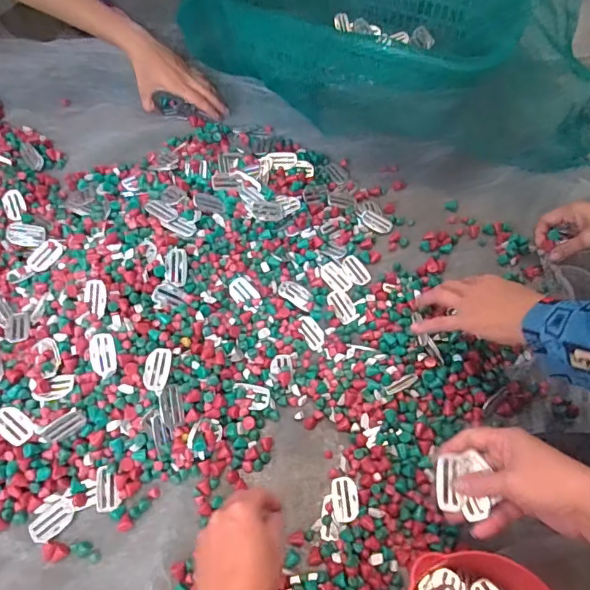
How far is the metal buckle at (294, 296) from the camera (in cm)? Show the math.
Edges: (280, 283), (312, 305)
Real size: about 5.1 cm
Size in pixels = sqrt((312 - 280)^2 + (305 - 283)^2) = 39 px
Focal length: about 490 px
Depth = focal length * real size / size in pixels = 490 * 5.1 / 39 = 64.1 cm
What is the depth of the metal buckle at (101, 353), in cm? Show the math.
Edges: (100, 333), (105, 379)
Real size: about 5.1 cm
Size in pixels = sqrt((105 - 100)^2 + (379 - 333)^2) = 46 px
Depth = focal length * real size / size in pixels = 490 * 5.1 / 46 = 54.3 cm
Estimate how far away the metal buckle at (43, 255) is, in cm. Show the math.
Edges: (30, 270), (59, 242)
Real size: about 5.3 cm
Size in pixels = sqrt((59 - 30)^2 + (270 - 242)^2) = 40 px
Depth = focal length * real size / size in pixels = 490 * 5.3 / 40 = 64.9 cm
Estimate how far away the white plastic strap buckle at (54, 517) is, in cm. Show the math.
Edges: (31, 538), (70, 499)
Real size: about 5.9 cm
Size in pixels = sqrt((70 - 31)^2 + (538 - 499)^2) = 55 px
Depth = focal length * real size / size in pixels = 490 * 5.9 / 55 = 52.6 cm
